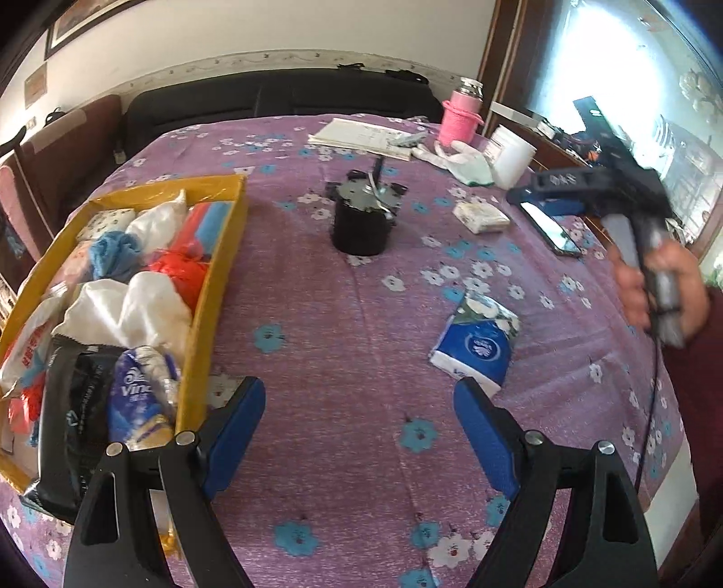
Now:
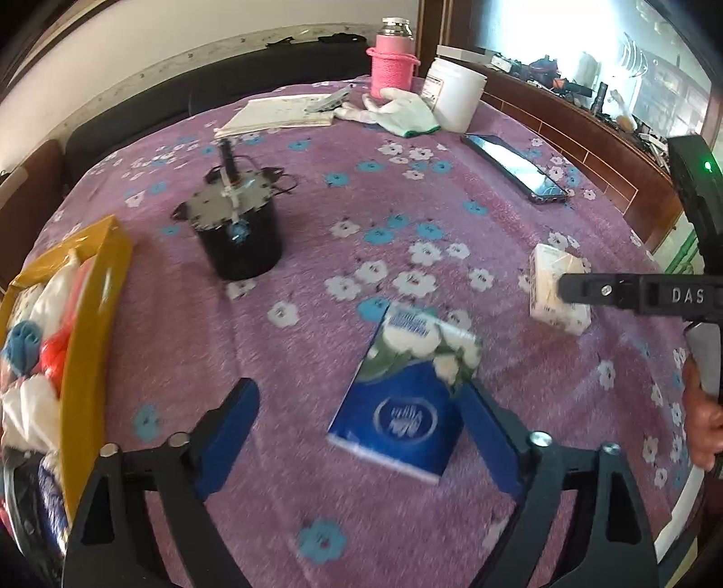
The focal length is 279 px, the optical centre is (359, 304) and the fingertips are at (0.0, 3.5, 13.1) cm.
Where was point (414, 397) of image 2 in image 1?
[486, 337]
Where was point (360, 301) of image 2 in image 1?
[444, 288]
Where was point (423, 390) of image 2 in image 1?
[491, 334]
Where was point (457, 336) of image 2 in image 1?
[507, 312]
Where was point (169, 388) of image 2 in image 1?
[296, 315]
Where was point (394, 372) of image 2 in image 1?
[475, 322]
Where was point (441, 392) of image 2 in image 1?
[501, 337]
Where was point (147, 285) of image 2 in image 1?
[268, 240]
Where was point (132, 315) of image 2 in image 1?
[253, 259]
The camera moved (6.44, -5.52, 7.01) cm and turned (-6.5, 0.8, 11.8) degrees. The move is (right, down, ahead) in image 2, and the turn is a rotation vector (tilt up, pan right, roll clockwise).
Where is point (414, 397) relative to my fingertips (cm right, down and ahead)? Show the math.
In image 1: (486, 337)
Lens distortion: small
Corrected for the turn = (486, 337) rotated by (6.5, -0.8, -11.8) degrees = (482, 279)
Shift in y = 279 − 397 = -118 px
Pixels from centre = 279 − 304 = -25 px
Depth = (focal length × move down − pixels from centre × move ahead) / shift = (279 × (-5.52) − (-25) × 7.01) / (-118) = (-1540.08 − (-175.25)) / (-118) = -1364.83 / (-118) = 11.6 cm
Right of the camera ≈ 2.4 cm
Down from the camera ≈ 4.1 cm
Offset = (right, down, depth) − fingertips = (2.4, 4.1, 11.6) − (0.0, 3.5, 13.1) = (2.4, 0.6, -1.5) cm
Between the fingers? maybe
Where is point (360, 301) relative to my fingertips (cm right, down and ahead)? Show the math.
In image 1: (444, 288)
Lens distortion: small
Corrected for the turn = (444, 288) rotated by (6.5, -0.8, -11.8) degrees = (433, 239)
Shift in x = 433 − 360 = 73 px
Pixels from centre = 433 − 359 = 74 px
Depth = (focal length × move right − pixels from centre × move ahead) / shift = (279 × 6.44 − 74 × 7.01) / 73 = (1796.76 − 518.74) / 73 = 1278.02 / 73 = 17.5 cm
Right of the camera = (x − centre x) × depth / focal length = (360 − 359) × 17.5 / 279 = 0.1 cm
Down from the camera = (y − centre y) × depth / focal length = (301 − 304) × 17.5 / 279 = -0.2 cm
Offset = (right, down, depth) − fingertips = (0.1, -0.2, 17.5) − (0.0, 3.5, 13.1) = (0.1, -3.7, 4.4) cm
Between the fingers? no
